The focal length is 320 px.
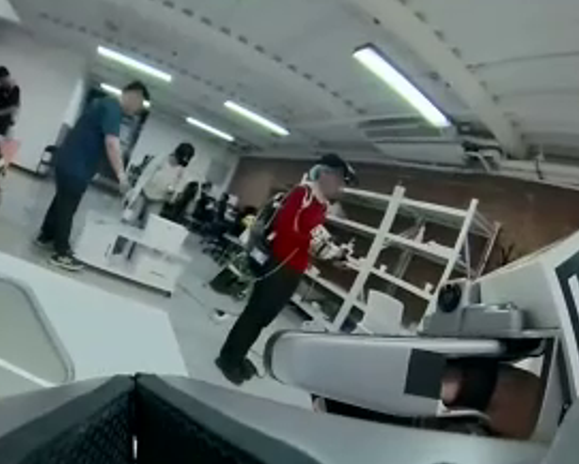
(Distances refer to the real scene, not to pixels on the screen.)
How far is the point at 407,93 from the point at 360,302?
87.65 inches

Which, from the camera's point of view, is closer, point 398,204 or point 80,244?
point 80,244

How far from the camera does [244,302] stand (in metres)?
3.914

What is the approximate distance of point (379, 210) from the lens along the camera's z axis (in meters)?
4.683

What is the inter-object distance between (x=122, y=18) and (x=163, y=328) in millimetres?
4567

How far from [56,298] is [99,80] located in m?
5.352

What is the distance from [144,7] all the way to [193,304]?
3358 mm

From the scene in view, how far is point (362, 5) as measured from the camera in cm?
220.5

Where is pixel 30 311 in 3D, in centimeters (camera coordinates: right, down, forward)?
(-33.4, 11.9, 33.7)

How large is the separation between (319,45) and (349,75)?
584 mm

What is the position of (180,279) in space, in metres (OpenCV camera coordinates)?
(-1.171, 0.543, 3.496)

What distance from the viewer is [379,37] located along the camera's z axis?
2854mm

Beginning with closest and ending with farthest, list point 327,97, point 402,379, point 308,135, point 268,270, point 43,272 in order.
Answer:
1. point 402,379
2. point 43,272
3. point 268,270
4. point 327,97
5. point 308,135

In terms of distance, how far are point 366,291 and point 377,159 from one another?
2101 millimetres

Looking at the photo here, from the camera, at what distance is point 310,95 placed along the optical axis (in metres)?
4.365

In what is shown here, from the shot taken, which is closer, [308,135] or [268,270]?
[268,270]

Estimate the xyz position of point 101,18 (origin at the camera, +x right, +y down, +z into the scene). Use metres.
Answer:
(-2.339, -3.086, 3.474)

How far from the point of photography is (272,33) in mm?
3286

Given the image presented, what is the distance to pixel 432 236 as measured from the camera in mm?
4172

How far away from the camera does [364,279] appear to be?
3.969 metres

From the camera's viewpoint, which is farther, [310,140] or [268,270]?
[310,140]

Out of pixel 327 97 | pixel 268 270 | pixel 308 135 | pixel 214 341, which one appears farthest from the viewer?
pixel 308 135

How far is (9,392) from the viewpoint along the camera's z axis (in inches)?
8.23
